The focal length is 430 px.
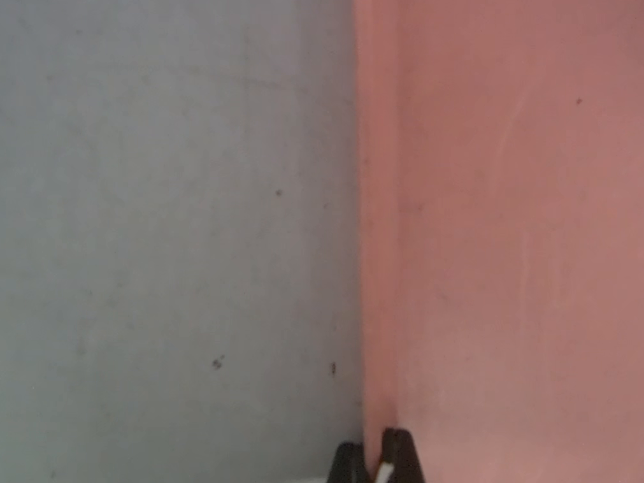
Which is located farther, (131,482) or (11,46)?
(131,482)

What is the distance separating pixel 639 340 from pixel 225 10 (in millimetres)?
111

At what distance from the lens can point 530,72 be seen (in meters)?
0.078

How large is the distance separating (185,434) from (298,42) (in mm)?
77

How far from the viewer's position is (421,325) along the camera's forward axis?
9.1cm

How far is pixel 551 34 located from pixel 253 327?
0.079m

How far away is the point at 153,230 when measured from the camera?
0.266ft

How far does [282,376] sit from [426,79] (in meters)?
0.063

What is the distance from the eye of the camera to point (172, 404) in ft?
0.300

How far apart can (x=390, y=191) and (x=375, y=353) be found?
0.033 m

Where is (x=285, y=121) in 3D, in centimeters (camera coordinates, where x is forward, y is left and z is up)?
(7.8, 0.6, 2.1)

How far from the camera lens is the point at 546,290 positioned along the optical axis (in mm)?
92

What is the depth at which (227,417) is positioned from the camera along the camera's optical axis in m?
0.094

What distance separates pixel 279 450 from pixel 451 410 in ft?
0.129

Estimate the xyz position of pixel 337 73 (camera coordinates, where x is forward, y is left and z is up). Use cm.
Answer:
(7.6, -0.3, 2.9)

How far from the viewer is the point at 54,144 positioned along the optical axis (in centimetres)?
7.5

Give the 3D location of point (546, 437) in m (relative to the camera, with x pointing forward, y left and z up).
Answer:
(0.103, -0.054, -0.044)

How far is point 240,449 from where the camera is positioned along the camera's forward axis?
0.097 metres

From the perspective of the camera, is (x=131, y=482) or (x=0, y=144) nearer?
(x=0, y=144)

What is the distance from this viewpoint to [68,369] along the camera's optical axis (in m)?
0.087
